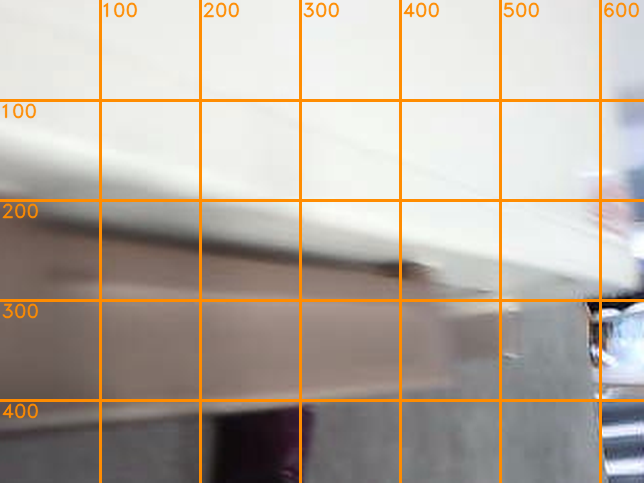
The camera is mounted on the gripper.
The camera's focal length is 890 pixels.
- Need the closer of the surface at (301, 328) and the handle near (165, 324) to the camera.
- The handle near (165, 324).
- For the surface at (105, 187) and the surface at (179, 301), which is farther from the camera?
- The surface at (179, 301).
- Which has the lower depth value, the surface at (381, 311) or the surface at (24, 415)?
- The surface at (24, 415).
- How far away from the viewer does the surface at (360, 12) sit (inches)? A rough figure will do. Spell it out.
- Six inches.
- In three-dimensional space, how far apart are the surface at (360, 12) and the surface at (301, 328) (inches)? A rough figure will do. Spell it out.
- Two inches.
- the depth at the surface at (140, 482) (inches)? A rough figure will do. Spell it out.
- Fifteen inches.
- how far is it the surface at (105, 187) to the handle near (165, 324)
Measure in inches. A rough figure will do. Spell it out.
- One inch.
